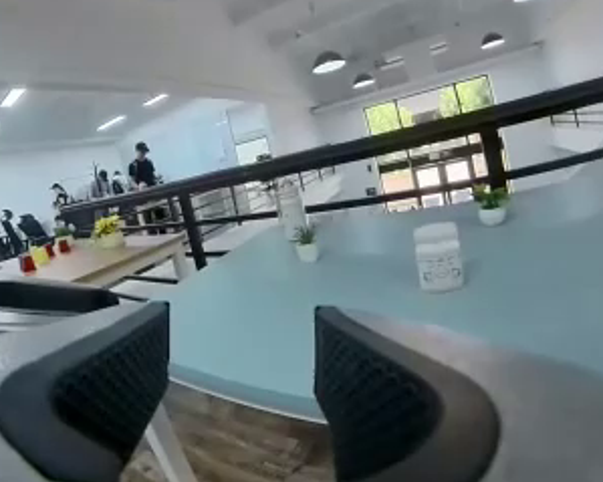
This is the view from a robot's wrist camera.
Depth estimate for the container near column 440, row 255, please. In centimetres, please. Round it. 50 cm
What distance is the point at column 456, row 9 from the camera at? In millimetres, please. 5009 mm
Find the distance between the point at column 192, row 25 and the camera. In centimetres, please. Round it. 362 cm
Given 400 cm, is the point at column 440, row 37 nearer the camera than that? No
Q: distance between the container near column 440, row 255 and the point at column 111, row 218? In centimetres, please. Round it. 154 cm
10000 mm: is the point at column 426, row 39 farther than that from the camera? No
